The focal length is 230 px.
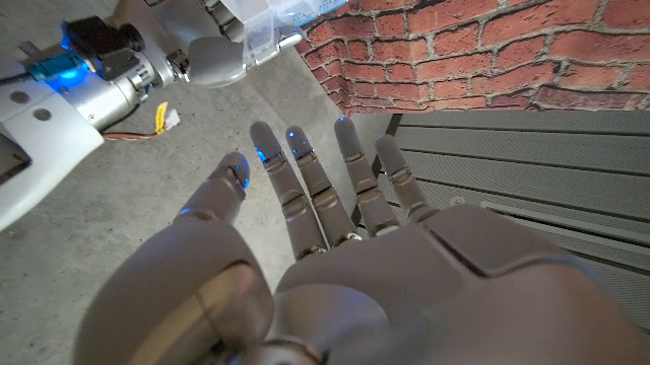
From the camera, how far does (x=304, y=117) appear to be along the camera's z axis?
1.097 meters

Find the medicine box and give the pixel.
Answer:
(269,21)

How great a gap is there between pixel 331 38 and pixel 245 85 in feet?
1.148

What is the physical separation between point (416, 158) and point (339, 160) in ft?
1.905

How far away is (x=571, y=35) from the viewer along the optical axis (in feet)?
1.555

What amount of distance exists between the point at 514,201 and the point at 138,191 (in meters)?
1.634

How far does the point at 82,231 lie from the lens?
603 millimetres

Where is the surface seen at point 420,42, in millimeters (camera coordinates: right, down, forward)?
(264, -352, 592)

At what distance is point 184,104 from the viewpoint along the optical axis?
712mm

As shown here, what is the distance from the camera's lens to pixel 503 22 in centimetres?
49.6

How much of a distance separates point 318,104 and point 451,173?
91.5 cm

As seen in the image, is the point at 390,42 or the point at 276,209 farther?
the point at 276,209

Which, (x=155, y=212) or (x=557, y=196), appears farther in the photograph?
(x=557, y=196)

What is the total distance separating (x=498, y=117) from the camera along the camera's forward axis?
4.674 ft

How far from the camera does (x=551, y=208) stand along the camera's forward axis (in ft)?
3.573

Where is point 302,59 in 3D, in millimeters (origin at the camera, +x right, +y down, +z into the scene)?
(-81, -530, 1010)

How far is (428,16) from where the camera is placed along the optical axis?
53.5 centimetres

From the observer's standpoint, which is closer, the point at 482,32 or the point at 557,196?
the point at 482,32
